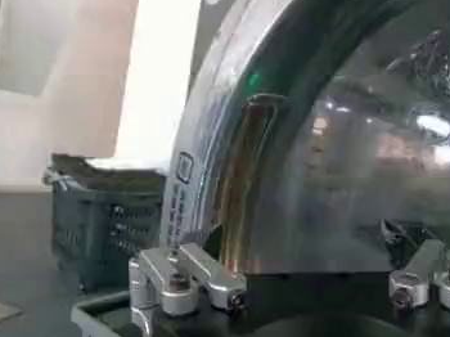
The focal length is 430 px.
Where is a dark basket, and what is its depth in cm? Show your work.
Position in the image: (107, 219)
Endpoints: (96, 288), (108, 174)
Span in the image = sqrt((108 - 96)^2 + (288 - 174)^2) = 115 px
True span: about 41.9 cm
Distance from the camera = focal length * true span / span in the image = 430 * 41.9 / 115 = 156.7 cm
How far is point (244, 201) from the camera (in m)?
0.332
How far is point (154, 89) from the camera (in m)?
1.797
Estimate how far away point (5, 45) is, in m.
1.244
